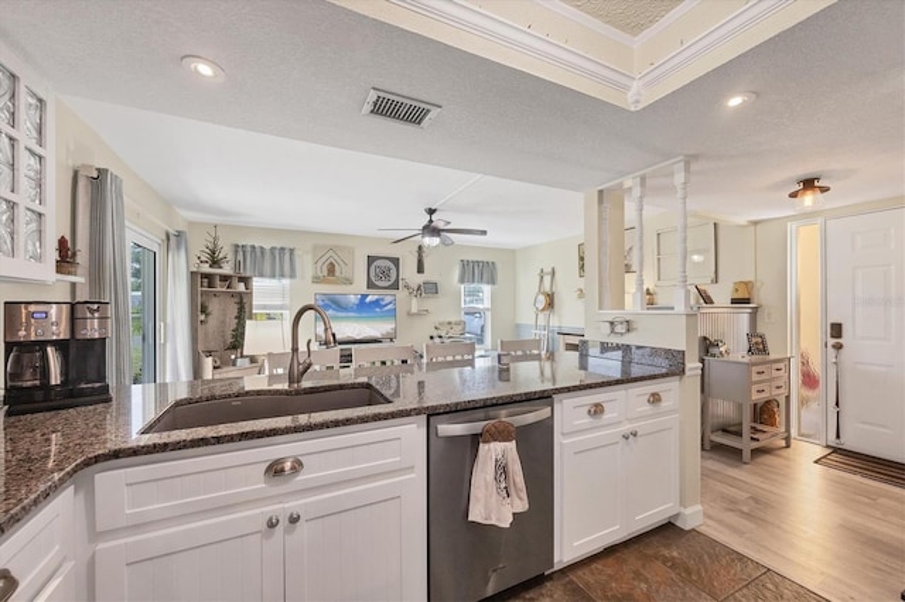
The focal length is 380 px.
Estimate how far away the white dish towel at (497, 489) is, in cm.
147.9
